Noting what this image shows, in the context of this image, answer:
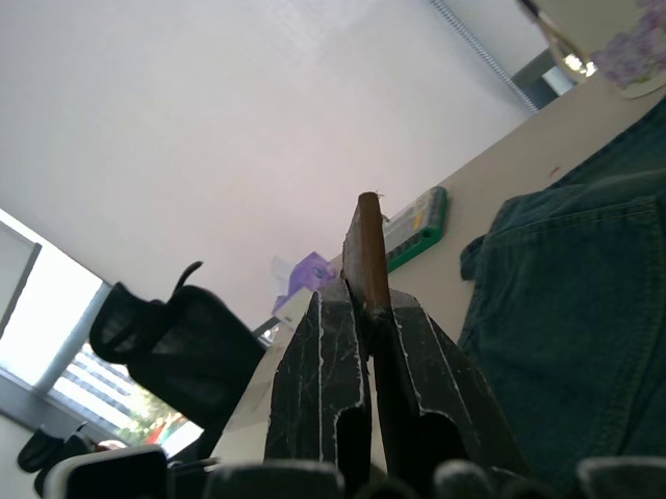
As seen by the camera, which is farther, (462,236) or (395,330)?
(462,236)

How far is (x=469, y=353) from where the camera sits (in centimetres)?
33.9

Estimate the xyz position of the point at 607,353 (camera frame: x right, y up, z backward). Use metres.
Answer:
(0.158, -0.061, -0.234)

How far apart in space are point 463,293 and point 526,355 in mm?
135

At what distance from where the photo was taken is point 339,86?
2.793ft

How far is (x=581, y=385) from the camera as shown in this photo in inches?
9.30

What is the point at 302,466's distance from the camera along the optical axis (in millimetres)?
52

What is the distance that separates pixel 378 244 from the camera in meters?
0.08

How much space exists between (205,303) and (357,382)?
0.97 meters

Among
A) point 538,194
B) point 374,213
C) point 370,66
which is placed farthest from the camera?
point 370,66

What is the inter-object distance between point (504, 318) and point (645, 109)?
23.9 centimetres

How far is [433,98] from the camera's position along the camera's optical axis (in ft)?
2.59

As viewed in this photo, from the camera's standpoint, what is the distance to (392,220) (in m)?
0.70

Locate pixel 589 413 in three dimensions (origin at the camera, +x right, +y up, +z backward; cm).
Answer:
(13.9, -9.0, -22.1)

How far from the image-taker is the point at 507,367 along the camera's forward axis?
294mm

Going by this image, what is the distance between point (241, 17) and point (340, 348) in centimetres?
93.2

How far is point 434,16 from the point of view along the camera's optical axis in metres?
0.72

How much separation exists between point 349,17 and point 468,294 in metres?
0.62

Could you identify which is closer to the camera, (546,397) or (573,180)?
(546,397)

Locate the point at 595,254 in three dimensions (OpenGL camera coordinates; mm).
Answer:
(182, -4, -282)

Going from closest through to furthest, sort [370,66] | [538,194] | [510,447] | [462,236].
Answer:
[510,447] < [538,194] < [462,236] < [370,66]

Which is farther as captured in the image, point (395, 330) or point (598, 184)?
point (598, 184)

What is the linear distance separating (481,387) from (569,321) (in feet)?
0.82
